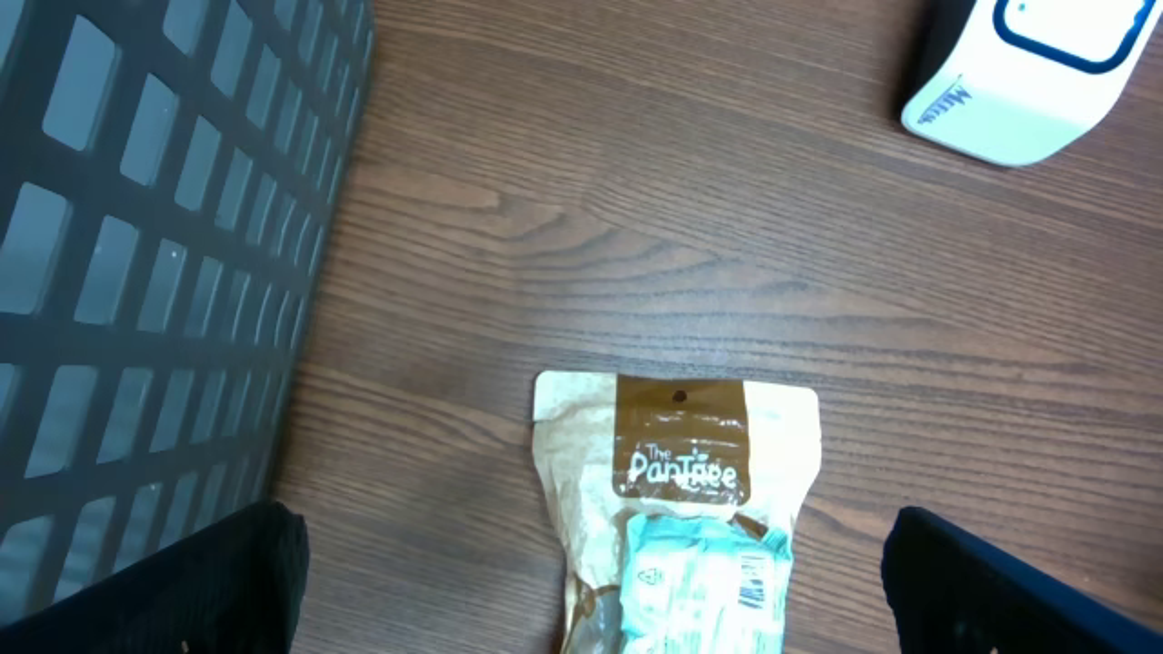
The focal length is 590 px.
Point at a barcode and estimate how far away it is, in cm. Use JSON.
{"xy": [753, 562], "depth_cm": 27.2}
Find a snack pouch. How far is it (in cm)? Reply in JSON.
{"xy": [676, 462], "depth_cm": 29.6}
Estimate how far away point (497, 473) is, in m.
0.326
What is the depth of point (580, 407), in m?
0.311
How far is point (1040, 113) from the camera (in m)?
0.311
